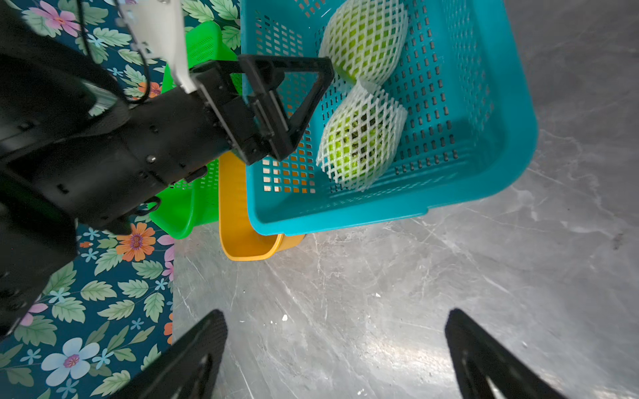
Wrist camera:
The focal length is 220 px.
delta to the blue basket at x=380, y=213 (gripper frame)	3.7 cm to the right / 0.3 cm up / 7.9 cm forward.
